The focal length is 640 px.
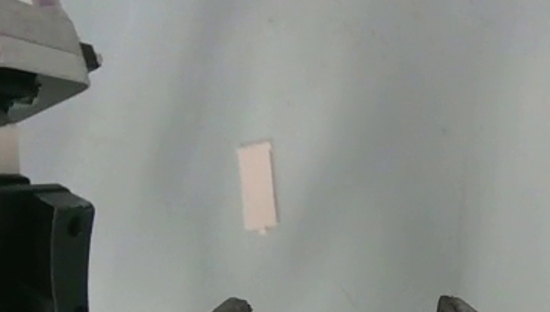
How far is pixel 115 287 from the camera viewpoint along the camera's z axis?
0.486m

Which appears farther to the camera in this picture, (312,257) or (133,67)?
(133,67)

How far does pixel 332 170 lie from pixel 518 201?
0.127 metres

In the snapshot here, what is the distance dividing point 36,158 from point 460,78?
34.4cm

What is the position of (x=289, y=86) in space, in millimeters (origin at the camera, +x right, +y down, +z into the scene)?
(12, -49, 475)

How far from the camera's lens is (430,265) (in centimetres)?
40.0

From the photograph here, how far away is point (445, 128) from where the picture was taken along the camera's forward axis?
16.56 inches

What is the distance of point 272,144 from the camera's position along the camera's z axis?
46.7cm

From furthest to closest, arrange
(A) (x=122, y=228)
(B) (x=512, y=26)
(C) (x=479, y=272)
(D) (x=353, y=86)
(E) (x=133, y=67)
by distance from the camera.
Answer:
(E) (x=133, y=67) → (A) (x=122, y=228) → (D) (x=353, y=86) → (B) (x=512, y=26) → (C) (x=479, y=272)

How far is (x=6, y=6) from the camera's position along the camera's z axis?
0.622 ft

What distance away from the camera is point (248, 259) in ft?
1.477

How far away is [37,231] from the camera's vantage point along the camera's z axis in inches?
8.87

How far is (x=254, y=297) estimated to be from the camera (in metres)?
0.440

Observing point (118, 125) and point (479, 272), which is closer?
point (479, 272)

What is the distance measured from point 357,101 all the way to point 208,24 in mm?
141

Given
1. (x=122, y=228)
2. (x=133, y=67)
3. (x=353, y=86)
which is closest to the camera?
(x=353, y=86)

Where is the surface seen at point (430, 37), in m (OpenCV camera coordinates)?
(0.108, -0.080, 0.443)

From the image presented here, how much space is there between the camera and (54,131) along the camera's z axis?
1.799 ft

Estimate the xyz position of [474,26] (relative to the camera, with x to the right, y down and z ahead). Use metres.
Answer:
(0.136, -0.087, 0.433)

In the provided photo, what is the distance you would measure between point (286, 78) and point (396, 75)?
8.2 centimetres

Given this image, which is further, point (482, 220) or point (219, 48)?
point (219, 48)
